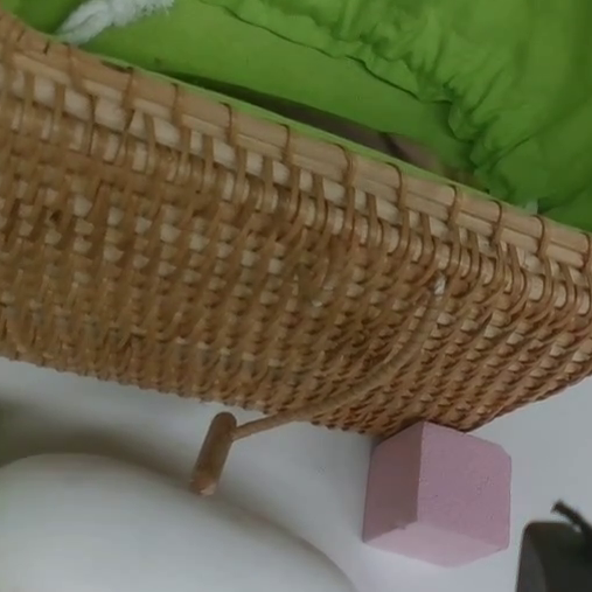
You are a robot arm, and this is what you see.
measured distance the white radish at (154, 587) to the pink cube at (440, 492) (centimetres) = 11
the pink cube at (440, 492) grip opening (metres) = 0.05
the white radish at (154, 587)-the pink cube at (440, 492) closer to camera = white radish
